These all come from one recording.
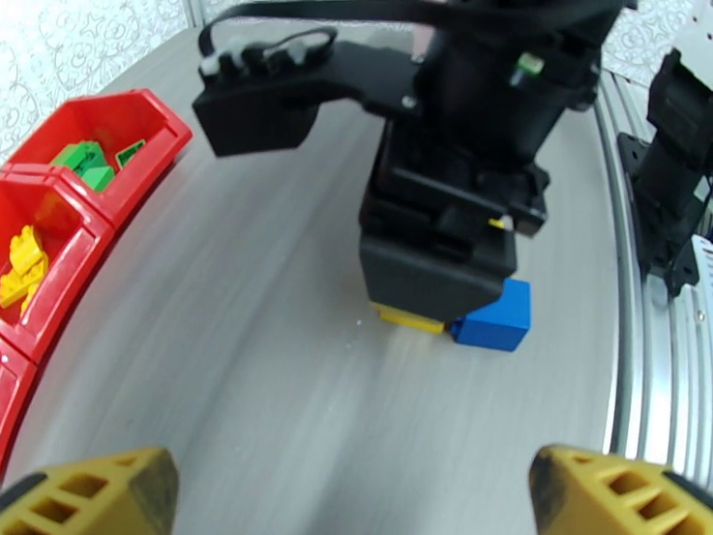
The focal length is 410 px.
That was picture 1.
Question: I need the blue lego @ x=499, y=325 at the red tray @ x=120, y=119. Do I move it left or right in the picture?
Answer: left

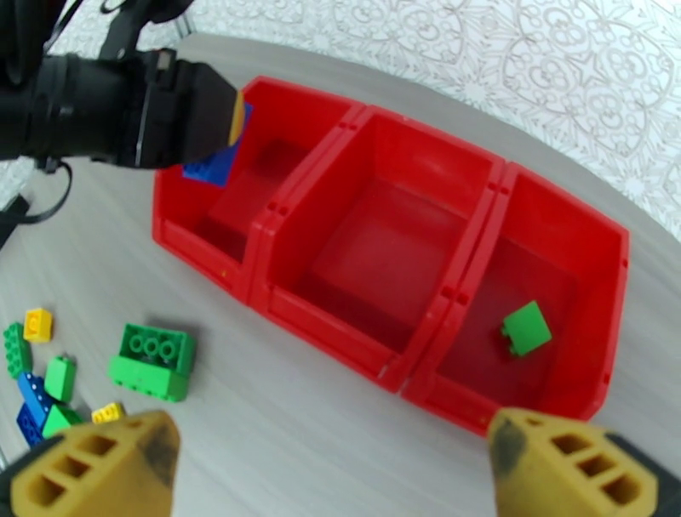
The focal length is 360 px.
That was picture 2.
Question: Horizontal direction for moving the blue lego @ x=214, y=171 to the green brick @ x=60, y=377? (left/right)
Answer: left

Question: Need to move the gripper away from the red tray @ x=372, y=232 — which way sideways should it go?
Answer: left

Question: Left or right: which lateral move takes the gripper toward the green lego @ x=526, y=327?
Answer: right

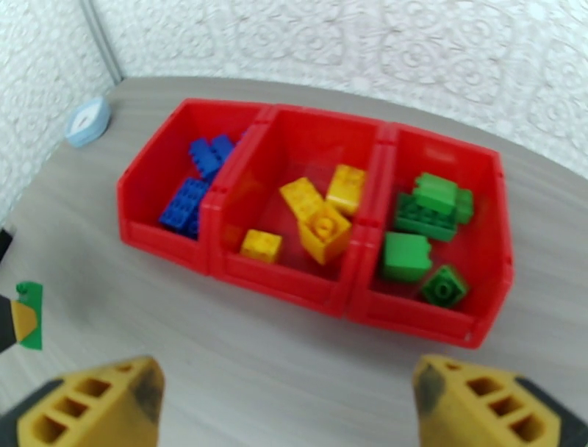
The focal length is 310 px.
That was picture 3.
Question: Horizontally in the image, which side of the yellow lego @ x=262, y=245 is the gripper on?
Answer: right

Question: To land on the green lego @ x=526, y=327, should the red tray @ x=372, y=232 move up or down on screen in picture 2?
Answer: down

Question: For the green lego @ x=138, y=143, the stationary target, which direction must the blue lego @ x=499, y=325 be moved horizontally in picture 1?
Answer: left

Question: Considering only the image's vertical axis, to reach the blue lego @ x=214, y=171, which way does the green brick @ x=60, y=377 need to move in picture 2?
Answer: up

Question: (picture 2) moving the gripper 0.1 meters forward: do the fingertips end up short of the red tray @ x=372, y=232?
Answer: yes

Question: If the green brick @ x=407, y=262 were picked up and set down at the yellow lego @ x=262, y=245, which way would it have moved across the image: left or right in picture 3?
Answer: left

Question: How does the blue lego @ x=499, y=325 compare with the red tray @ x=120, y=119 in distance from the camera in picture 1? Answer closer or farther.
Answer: closer

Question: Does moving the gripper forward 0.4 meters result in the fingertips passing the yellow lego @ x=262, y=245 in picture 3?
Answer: yes

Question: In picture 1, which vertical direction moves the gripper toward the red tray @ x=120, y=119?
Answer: up

